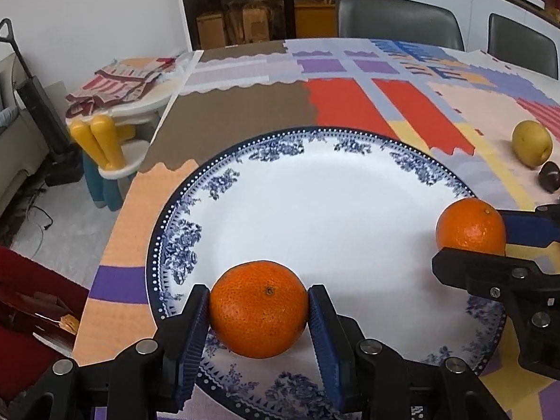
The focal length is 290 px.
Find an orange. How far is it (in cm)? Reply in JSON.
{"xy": [259, 309], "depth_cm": 9.6}
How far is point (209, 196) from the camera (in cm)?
18.8
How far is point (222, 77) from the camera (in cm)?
37.8
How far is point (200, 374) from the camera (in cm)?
10.9
